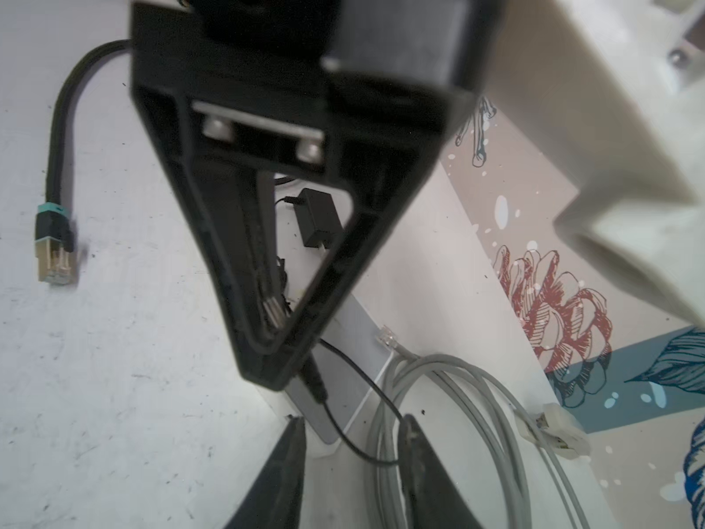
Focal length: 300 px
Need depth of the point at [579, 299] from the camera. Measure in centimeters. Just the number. 47.6
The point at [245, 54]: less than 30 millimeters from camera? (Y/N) N
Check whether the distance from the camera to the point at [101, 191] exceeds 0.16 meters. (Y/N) Y
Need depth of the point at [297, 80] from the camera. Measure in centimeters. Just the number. 5.3
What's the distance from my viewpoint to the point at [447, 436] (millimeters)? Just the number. 274
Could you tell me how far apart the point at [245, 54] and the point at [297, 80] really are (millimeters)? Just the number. 11
